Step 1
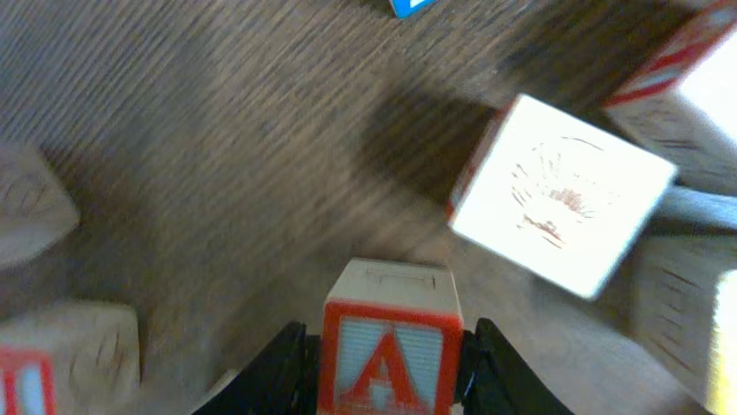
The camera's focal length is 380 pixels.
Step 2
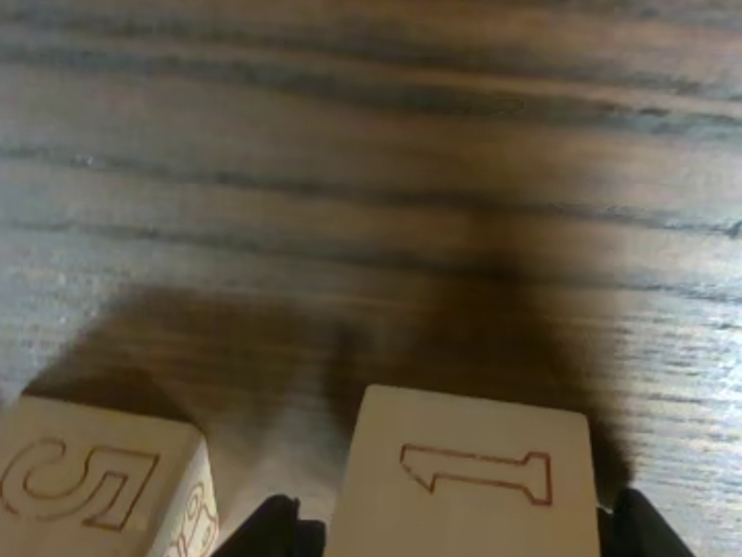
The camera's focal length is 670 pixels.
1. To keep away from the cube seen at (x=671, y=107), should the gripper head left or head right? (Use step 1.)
left
